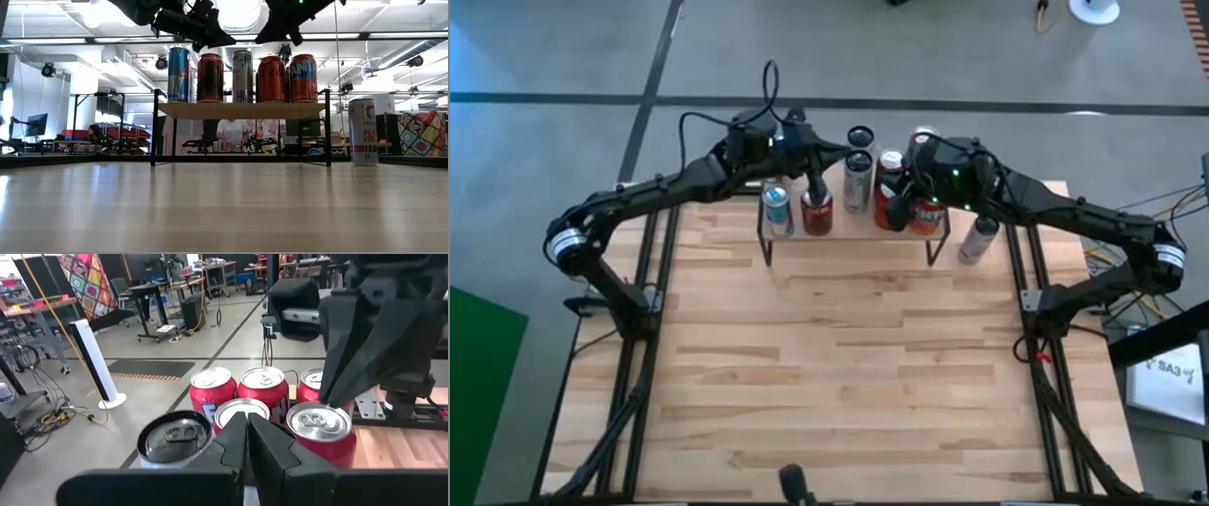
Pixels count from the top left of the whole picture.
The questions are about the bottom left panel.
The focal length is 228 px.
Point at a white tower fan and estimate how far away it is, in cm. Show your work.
Position in the image: (95, 362)
Opposite edges: (82, 319), (114, 407)
Size in pixels = sqrt((114 - 82)^2 + (407 - 319)^2) = 94 px
True size ≈ 92.9 cm
Distance from the camera = focal length * true size / size in pixels = 228 * 92.9 / 94 = 225.3 cm
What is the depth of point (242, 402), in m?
0.241
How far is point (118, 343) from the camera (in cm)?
429.7
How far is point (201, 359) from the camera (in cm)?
312.5
